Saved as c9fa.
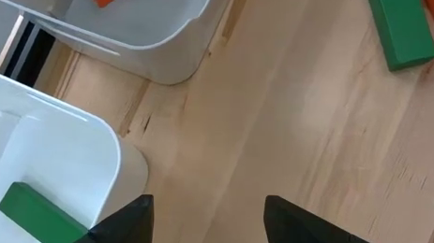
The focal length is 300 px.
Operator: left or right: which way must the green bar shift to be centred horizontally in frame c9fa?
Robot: Right.
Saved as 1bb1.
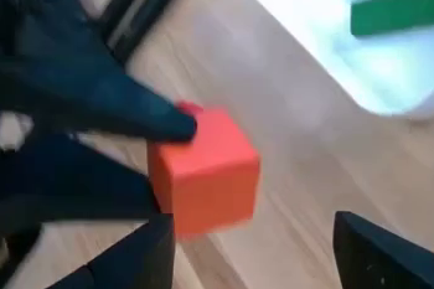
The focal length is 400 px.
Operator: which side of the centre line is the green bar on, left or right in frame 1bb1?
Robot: Right.
